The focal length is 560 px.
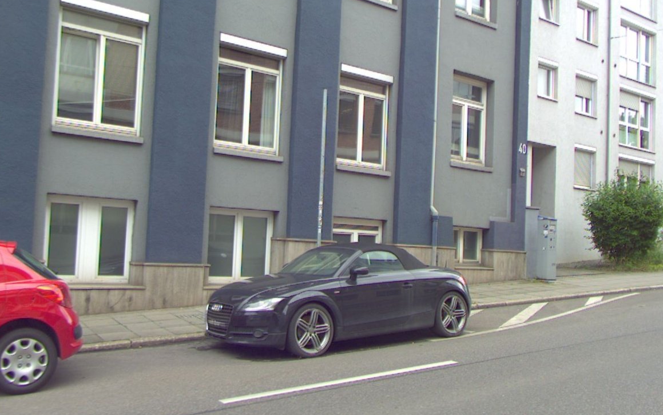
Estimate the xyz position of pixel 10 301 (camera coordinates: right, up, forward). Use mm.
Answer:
(-3024, -849, 4990)

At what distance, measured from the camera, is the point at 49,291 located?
17.5 ft

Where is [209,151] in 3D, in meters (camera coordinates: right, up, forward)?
(-2.36, 1.03, 10.66)

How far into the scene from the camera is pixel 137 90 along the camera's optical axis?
9971 millimetres

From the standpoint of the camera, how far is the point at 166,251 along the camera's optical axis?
392 inches

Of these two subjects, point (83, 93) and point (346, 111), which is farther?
point (346, 111)

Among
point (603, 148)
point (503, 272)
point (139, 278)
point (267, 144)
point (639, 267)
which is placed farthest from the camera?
point (603, 148)

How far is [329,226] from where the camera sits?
12517mm

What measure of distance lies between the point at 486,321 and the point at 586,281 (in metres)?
6.95

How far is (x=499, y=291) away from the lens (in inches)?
517

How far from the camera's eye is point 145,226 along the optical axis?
9810 millimetres

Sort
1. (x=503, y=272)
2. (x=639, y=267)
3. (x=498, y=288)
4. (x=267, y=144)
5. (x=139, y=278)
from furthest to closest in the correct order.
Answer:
(x=639, y=267) → (x=503, y=272) → (x=498, y=288) → (x=267, y=144) → (x=139, y=278)

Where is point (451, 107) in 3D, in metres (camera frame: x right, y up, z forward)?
(3.63, 2.95, 17.96)

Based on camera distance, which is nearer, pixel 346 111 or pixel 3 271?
pixel 3 271

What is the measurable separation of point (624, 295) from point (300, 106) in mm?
8186

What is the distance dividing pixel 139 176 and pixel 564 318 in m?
7.58

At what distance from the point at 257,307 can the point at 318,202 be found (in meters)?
5.29

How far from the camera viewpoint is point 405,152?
1360 centimetres

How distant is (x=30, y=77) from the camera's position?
8.57 meters

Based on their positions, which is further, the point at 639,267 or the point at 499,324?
the point at 639,267

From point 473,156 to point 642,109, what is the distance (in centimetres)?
1444

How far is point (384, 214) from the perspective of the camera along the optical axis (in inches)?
528

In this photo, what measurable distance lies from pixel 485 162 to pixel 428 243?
10.6 feet
